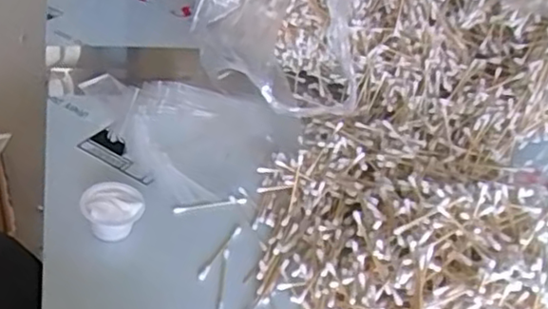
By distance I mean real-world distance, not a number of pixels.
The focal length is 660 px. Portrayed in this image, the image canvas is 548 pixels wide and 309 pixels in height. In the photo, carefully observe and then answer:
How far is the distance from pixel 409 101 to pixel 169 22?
38.5 centimetres

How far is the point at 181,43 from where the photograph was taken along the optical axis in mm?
897

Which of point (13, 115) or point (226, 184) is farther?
point (13, 115)

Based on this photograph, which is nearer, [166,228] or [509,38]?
[166,228]

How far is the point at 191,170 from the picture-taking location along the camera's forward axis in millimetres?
647

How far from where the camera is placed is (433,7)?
2.507ft

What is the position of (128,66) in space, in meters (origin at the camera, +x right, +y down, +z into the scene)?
(-0.214, -0.130, 0.950)

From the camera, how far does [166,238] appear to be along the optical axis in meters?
0.578

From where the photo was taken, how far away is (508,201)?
1.882ft

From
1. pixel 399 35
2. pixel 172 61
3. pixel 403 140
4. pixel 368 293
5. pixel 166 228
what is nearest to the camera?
pixel 368 293

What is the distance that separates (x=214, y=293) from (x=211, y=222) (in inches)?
3.10

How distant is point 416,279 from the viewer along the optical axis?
52.6 centimetres

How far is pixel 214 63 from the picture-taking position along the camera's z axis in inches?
28.90

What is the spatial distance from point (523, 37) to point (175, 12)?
0.483 m

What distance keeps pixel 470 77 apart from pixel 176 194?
0.356m

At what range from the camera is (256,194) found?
0.639 m

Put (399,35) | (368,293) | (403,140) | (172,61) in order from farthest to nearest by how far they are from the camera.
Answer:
(172,61) > (399,35) > (403,140) > (368,293)

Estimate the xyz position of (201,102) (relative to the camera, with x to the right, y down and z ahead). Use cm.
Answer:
(-8.1, -5.8, 72.9)

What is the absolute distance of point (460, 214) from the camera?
559mm

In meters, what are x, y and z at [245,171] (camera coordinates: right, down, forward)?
(-0.029, 0.017, 0.658)

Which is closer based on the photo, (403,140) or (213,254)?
(213,254)

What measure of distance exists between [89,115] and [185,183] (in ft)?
0.503

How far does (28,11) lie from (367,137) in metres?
1.381
